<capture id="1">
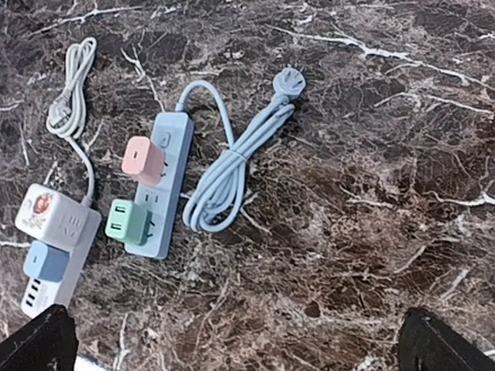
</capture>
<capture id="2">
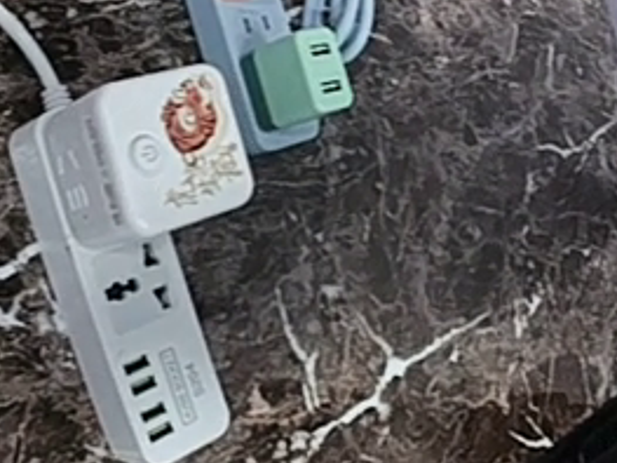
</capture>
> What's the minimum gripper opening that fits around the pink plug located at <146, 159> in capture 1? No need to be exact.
A grasp on the pink plug located at <146, 159> in capture 1 requires a jaw opening of about 0.05 m.
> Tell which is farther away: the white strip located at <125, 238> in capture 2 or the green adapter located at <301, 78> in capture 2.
Checking the white strip located at <125, 238> in capture 2 against the green adapter located at <301, 78> in capture 2, the farther from the camera turns out to be the green adapter.
